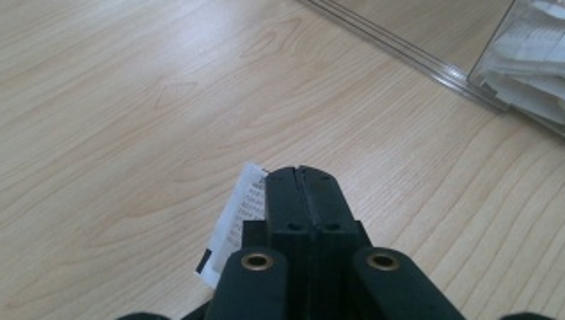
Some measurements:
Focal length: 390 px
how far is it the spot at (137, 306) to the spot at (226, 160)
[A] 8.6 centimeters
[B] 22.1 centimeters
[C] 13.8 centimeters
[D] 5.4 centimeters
A
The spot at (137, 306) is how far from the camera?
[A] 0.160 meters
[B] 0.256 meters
A
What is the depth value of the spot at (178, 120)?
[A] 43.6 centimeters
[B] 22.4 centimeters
B
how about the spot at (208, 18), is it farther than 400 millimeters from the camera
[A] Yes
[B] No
B
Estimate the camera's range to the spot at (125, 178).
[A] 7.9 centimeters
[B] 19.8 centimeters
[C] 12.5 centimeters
B
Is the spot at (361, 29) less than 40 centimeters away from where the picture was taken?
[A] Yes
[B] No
A
